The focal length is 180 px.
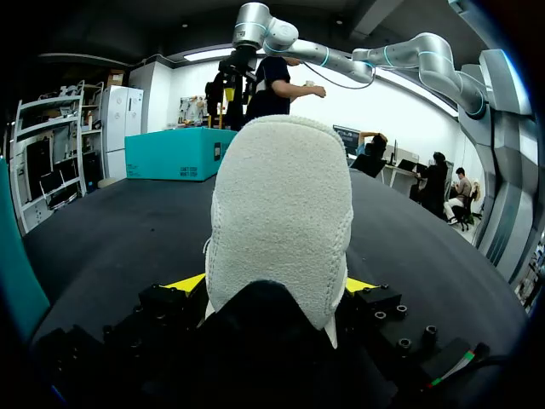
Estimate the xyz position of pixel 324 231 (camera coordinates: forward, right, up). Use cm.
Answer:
(6.8, 2.1, -0.9)

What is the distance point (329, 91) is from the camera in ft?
8.377

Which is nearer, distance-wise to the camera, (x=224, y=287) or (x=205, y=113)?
(x=224, y=287)

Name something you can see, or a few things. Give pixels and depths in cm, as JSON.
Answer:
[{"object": "shoebox", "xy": [174, 153], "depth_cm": 40.8}, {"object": "shoe", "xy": [281, 214], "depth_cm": 6.9}]

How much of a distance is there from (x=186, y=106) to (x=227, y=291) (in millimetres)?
3804

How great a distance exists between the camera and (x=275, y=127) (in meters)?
0.071

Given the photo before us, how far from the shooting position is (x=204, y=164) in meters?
0.438

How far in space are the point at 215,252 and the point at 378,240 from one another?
240 millimetres

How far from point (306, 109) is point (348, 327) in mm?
3244

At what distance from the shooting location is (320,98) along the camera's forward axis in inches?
103.39

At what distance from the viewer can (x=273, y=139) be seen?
0.071m

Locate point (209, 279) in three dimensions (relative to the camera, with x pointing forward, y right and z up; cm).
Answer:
(7.4, -2.8, -3.2)

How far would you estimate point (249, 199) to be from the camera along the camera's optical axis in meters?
0.070

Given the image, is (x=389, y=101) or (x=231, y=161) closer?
(x=231, y=161)

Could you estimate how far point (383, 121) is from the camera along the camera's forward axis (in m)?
2.620

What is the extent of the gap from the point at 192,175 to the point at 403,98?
4.026 metres

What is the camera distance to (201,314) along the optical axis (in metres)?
0.079

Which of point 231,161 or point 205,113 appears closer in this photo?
point 231,161
